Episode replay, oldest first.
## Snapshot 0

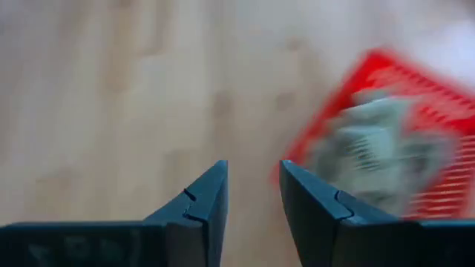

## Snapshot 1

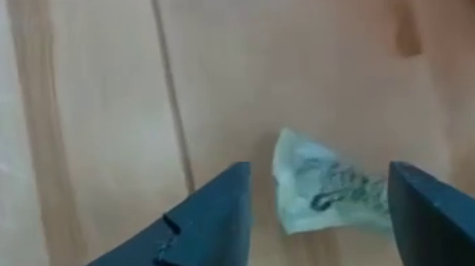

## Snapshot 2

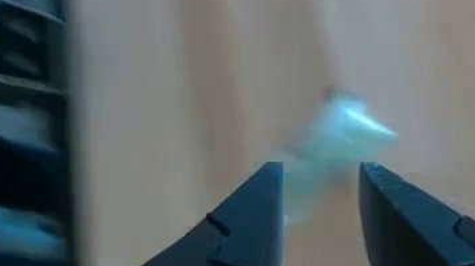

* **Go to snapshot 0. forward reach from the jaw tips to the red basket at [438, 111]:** 0.10 m
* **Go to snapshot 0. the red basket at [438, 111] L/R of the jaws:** Right
